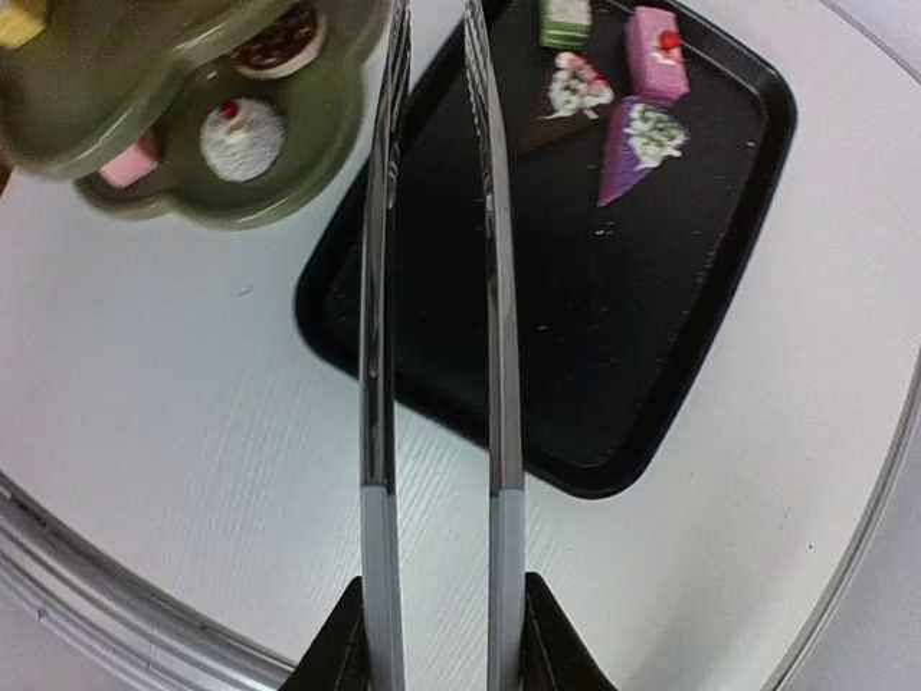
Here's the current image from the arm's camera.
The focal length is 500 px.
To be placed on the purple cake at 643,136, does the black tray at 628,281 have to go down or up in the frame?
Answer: up
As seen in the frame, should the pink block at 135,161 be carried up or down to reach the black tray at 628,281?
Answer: down
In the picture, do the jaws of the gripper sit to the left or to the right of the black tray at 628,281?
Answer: left
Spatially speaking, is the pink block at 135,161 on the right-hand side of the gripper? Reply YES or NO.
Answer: NO
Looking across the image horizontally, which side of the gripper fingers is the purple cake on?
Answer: right
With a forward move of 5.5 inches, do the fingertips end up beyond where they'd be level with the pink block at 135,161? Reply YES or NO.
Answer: NO
